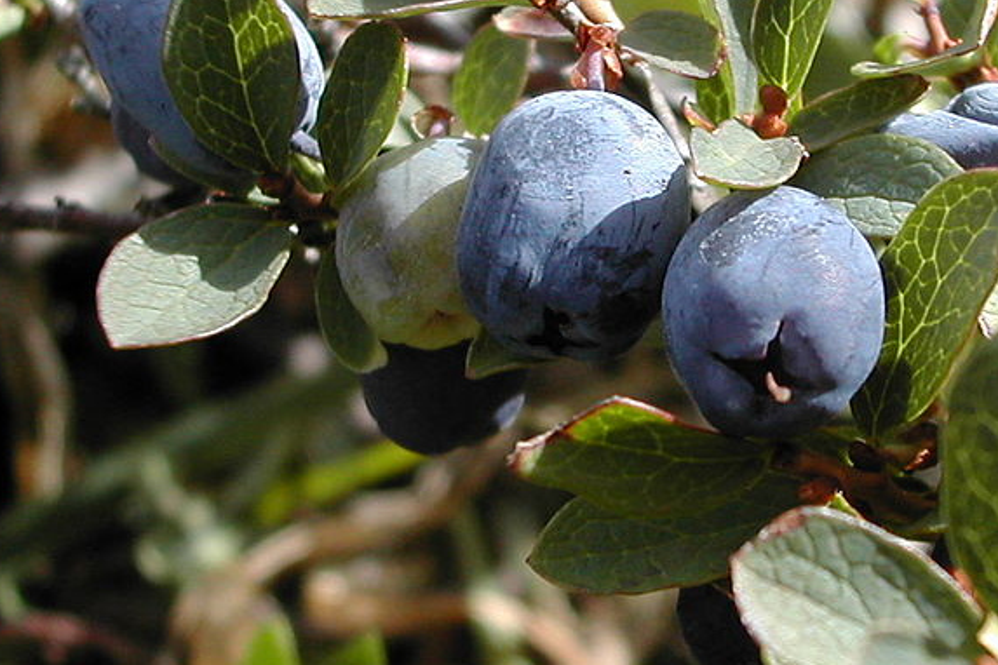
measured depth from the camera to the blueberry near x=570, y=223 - 0.093 m
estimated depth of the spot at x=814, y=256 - 0.090 m
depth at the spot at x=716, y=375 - 0.090 m
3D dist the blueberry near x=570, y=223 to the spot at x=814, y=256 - 0.009 m
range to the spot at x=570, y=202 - 0.092 m
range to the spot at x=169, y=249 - 0.100 m
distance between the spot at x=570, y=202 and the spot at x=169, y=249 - 0.018 m
